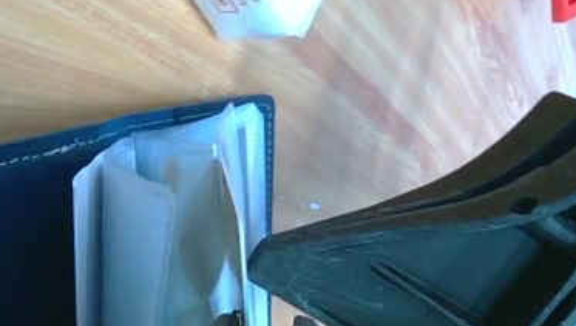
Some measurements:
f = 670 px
1. Quick check: how far is the point at (161,61) from the point at (20,215), in cm?
My estimate is 6.0 centimetres.
2. Quick check: how far is the point at (428,224) from the point at (172,67), in cm?
My estimate is 8.4 centimetres.
3. Quick check: how far is the point at (528,309) from the point at (166,87), in cm?
My estimate is 12.3 centimetres.
